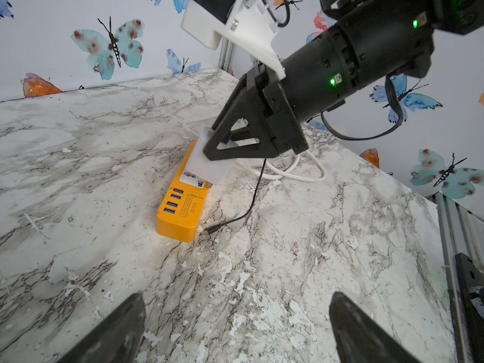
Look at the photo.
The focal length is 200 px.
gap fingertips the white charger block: 150 millimetres
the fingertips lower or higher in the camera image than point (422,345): higher
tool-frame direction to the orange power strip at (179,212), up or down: down
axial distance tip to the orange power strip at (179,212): 133 millimetres
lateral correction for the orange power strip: left 62 millimetres
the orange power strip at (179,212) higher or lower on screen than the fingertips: higher
